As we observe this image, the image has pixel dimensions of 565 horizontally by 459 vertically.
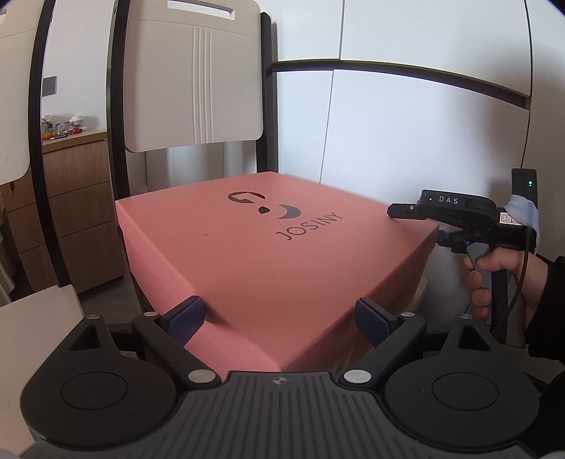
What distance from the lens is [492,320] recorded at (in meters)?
0.204

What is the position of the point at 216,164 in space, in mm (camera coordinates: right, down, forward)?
(-187, -219, 762)

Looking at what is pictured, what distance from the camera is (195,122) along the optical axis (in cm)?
41.0

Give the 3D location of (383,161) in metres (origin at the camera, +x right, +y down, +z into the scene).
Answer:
(0.178, -0.128, 0.411)

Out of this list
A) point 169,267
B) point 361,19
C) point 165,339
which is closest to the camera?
point 165,339

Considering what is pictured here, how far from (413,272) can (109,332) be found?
0.860 feet

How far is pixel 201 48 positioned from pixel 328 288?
0.454 meters

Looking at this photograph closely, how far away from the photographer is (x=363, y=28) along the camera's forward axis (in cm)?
34.8

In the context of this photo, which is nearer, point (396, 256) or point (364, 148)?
point (396, 256)

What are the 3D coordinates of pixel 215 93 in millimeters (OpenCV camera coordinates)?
(-115, -263, 421)

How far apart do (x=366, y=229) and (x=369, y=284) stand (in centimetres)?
9.6

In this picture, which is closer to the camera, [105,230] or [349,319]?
[349,319]

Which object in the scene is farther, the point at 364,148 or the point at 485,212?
the point at 364,148

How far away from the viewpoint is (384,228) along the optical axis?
10.37 inches

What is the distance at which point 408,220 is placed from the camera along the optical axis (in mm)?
294

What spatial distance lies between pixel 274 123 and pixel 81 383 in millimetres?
564

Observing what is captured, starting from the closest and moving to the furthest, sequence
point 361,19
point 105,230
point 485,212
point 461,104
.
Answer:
point 485,212
point 461,104
point 361,19
point 105,230

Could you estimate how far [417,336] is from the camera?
78 millimetres

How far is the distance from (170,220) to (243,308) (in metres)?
0.149

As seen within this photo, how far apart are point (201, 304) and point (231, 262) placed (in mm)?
54

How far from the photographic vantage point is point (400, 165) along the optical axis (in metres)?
0.394

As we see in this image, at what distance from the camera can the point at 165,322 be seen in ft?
0.327

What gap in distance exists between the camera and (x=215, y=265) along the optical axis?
18.0cm
